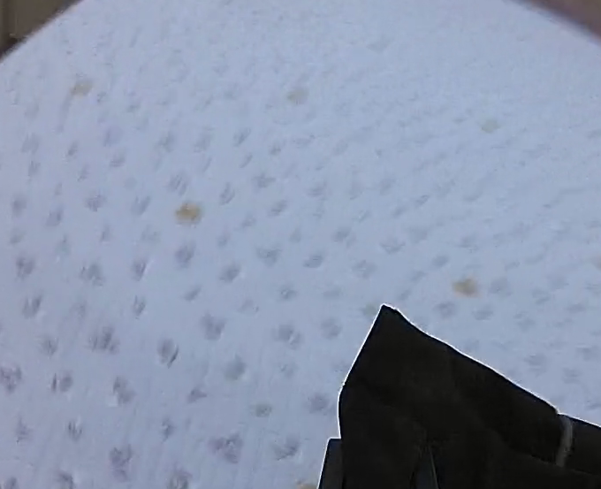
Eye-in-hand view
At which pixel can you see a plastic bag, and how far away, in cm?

I can't find the plastic bag in this picture.

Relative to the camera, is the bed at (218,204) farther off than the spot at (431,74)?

no

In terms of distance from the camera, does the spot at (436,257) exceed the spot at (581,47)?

no

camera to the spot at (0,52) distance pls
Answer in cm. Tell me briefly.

Roughly 148 cm.

